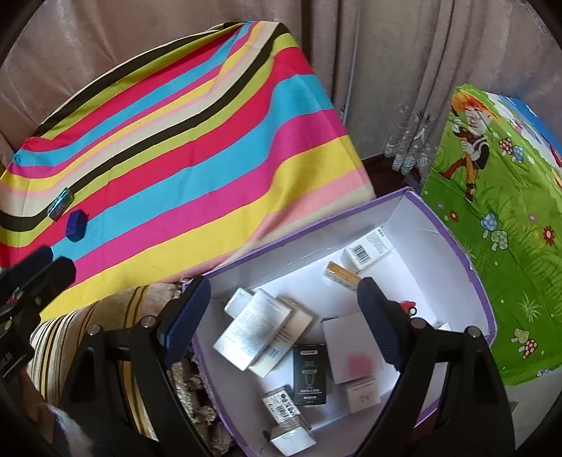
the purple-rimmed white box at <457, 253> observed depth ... 20.4 cm.
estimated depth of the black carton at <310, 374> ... 20.7 cm.
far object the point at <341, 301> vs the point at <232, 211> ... The point at <341, 301>.
